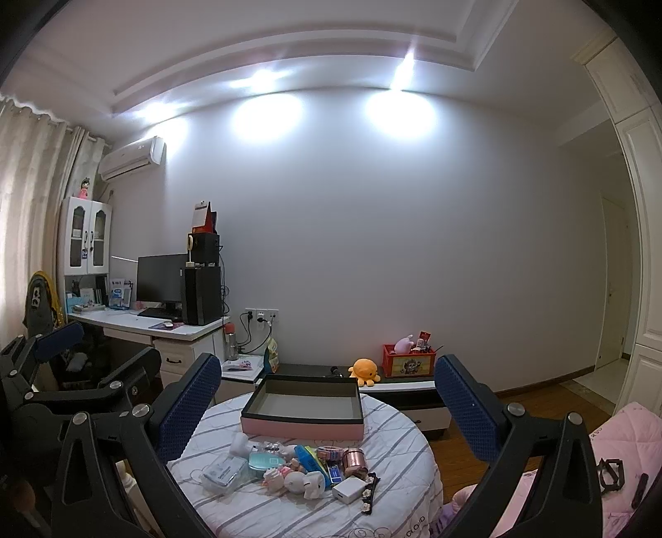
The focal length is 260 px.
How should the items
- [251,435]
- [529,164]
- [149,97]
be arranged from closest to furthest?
1. [251,435]
2. [149,97]
3. [529,164]

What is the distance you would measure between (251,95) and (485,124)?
78.73 inches

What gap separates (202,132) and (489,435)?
2382mm

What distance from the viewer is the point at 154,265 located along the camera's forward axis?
1616 millimetres

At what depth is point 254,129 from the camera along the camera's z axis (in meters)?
1.677

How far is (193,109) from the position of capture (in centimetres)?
169.2

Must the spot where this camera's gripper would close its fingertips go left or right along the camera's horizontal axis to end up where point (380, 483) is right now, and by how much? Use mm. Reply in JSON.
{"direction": "right", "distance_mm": 96}

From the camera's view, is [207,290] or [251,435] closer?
[251,435]

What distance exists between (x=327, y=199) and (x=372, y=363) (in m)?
1.105

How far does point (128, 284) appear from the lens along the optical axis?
5.892 ft

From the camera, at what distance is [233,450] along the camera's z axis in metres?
0.390

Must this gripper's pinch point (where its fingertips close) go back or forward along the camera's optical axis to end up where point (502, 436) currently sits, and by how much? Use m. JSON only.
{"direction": "back", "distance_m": 0.068}

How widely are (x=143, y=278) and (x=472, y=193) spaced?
102.43 inches

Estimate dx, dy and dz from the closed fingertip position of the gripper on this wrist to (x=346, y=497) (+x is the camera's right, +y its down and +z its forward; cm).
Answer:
(3.3, 30.7, 17.4)

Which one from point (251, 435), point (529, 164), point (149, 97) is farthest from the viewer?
point (529, 164)

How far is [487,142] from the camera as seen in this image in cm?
156.3

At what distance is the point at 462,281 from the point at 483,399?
5.982ft

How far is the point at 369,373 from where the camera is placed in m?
1.418

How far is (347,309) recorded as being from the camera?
1.706m

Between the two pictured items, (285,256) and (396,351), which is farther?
(285,256)

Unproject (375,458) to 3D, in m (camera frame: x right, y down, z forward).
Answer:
(0.099, 0.353, 0.421)

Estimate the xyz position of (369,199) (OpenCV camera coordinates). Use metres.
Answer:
(0.298, -0.576, 1.661)

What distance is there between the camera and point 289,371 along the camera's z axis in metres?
1.598

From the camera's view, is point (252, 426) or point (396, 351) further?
point (396, 351)

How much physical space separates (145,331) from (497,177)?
2.737m

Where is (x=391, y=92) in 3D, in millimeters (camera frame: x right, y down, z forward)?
(529, -1552, 1590)

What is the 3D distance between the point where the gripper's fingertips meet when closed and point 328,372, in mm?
1556
